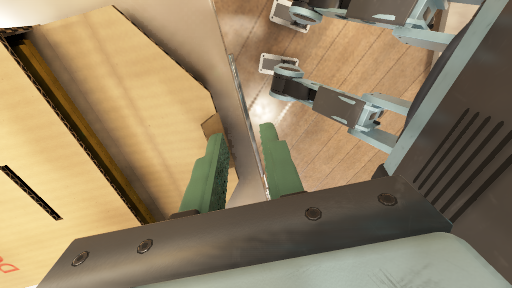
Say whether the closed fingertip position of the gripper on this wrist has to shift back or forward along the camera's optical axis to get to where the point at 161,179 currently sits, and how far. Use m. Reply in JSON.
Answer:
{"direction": "forward", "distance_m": 0.033}

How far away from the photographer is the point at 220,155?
12.7cm

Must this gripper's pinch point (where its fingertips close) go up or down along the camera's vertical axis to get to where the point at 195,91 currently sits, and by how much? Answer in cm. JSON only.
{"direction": "up", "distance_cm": 3.2}

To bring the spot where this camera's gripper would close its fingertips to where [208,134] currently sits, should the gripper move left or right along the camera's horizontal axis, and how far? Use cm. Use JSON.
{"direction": "left", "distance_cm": 2.5}

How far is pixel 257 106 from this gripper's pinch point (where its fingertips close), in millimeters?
1005

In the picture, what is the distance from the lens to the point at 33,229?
166 mm

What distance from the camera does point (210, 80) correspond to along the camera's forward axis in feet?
0.506

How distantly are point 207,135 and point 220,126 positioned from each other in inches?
0.46

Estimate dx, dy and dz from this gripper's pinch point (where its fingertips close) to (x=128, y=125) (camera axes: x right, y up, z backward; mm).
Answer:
(-89, 11, -5)

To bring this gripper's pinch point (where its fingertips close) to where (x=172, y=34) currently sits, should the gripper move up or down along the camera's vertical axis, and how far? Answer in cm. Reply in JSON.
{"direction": "up", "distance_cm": 7.0}

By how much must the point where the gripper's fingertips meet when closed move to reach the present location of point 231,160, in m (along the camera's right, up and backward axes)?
(-0.011, -0.017, -0.015)

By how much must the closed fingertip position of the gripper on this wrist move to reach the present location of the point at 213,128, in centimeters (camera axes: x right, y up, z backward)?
(-2.2, 0.8, 0.4)

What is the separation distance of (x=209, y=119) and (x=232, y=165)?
45 mm

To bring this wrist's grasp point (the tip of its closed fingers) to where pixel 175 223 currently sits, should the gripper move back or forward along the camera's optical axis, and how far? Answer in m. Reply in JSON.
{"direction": "back", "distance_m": 0.087}

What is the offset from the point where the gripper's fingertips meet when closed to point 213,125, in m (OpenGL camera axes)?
(-0.022, 0.010, 0.004)

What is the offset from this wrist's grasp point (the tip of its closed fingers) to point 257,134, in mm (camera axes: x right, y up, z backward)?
(18, 54, -1070)

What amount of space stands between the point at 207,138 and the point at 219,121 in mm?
15

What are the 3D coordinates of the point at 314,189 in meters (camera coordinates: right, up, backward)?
(0.431, -0.335, -1.505)

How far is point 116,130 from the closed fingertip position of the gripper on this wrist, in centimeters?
10.1

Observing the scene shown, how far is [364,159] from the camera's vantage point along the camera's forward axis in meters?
1.420
